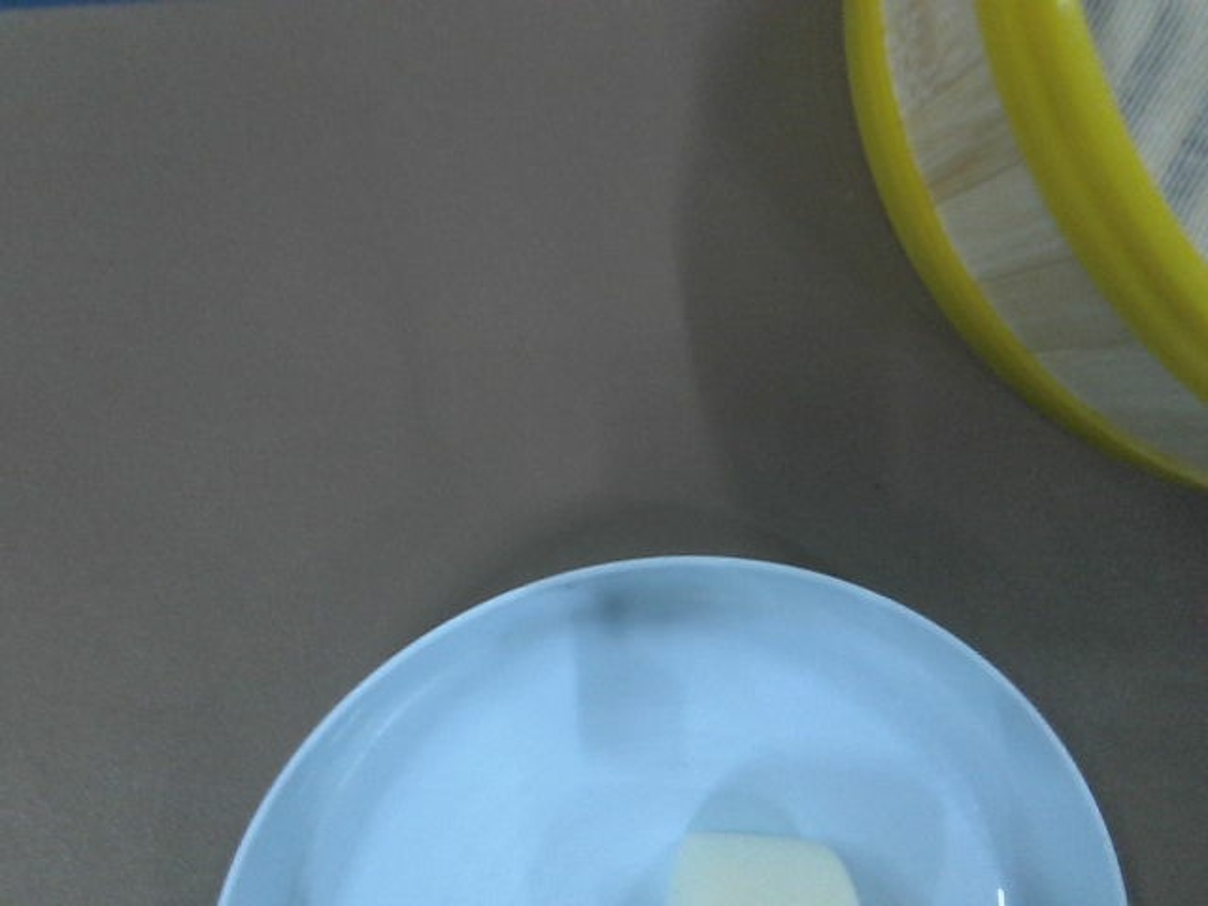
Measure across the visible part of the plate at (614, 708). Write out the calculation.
Real span ~ 14.3 cm
Edges: (314, 731), (1050, 731)
Span in pixels = 1050 - 314 = 736 px
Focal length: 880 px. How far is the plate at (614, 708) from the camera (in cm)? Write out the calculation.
Depth = focal length * real span / span in pixels = 880 * 14.3 / 736 = 17.1 cm
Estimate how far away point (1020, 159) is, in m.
0.137
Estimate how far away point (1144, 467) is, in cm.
18.6
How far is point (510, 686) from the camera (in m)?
0.182
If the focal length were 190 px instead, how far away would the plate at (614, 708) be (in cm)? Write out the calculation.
Depth = focal length * real span / span in pixels = 190 * 14.3 / 736 = 3.7 cm
